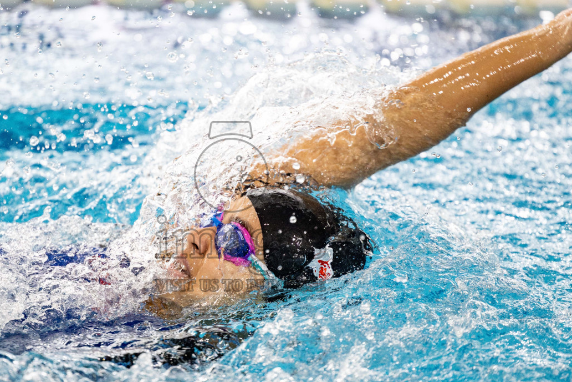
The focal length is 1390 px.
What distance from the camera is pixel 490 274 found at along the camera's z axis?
190 inches

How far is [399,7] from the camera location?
12.4 m

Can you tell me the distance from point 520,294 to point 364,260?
85cm

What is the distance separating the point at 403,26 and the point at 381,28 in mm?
245

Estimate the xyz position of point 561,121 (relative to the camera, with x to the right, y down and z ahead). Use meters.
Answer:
(1.63, -0.41, 8.27)

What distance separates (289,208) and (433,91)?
0.57 meters

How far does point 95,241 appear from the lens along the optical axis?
4.83 m

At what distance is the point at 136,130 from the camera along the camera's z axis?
24.1ft

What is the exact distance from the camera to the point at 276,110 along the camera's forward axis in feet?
16.4

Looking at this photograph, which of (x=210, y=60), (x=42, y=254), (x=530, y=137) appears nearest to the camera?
(x=42, y=254)

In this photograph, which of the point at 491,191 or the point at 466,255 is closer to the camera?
the point at 466,255

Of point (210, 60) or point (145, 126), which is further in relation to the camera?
point (210, 60)

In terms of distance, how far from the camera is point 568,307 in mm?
4528

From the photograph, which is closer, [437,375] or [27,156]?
[437,375]

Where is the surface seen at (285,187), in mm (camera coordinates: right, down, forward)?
(-1, -8, 3868)

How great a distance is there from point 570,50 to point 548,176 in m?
3.13

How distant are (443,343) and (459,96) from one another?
2.34ft

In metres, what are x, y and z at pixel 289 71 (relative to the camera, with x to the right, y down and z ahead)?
(0.01, -0.47, 5.49)

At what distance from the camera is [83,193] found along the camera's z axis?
622 centimetres

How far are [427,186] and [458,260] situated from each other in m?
1.75

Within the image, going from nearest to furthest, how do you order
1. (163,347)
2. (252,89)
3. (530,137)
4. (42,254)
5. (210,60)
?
(163,347), (42,254), (252,89), (530,137), (210,60)

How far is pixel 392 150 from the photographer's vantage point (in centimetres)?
397

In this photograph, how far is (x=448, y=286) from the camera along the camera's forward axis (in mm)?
4552
